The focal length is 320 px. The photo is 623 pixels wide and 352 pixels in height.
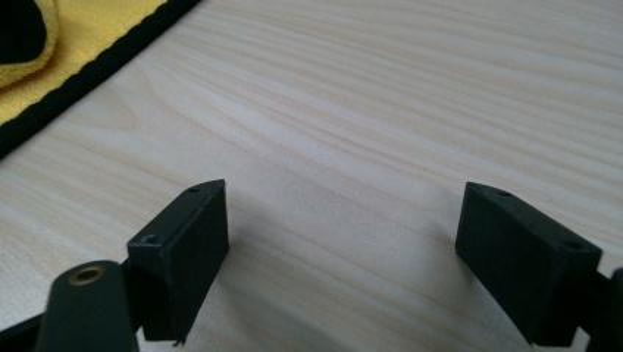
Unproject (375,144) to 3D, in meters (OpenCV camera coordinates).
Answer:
(0.025, -0.012, 0.124)

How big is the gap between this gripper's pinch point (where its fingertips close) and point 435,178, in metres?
0.037

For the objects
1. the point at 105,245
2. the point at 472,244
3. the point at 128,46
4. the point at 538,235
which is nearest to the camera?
the point at 538,235

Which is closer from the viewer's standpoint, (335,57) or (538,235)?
(538,235)

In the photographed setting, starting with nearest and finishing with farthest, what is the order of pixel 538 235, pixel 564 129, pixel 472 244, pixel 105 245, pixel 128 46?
1. pixel 538 235
2. pixel 472 244
3. pixel 105 245
4. pixel 564 129
5. pixel 128 46

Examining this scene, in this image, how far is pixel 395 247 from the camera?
104mm

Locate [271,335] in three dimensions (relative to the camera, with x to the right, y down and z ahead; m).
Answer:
(-0.011, 0.046, 0.091)

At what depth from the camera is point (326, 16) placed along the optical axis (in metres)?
0.163

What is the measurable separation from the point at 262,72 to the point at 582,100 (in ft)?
0.451

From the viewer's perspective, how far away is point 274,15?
164 mm

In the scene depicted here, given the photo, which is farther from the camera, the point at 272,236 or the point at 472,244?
the point at 272,236

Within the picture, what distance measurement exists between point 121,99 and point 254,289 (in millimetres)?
101

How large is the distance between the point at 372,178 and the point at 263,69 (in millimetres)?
72

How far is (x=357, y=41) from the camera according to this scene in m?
0.154

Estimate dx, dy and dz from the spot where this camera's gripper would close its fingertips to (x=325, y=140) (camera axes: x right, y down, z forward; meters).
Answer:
(-0.003, -0.021, 0.013)

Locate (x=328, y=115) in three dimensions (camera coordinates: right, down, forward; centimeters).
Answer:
(0.7, -2.5, 13.1)

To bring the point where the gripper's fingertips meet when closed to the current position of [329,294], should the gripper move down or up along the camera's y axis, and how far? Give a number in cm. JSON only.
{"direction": "down", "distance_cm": 2.9}

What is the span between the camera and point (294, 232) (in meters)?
0.107

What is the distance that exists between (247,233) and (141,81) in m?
0.089

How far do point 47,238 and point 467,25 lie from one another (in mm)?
199

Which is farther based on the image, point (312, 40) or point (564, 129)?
point (312, 40)

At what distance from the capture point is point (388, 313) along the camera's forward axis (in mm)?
94

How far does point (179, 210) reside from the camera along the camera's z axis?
6.7 centimetres

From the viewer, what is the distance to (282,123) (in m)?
0.129

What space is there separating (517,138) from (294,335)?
110mm

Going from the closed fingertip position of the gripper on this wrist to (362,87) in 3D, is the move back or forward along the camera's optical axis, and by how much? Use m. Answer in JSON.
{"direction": "forward", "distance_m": 0.027}

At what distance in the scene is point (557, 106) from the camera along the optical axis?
132 millimetres
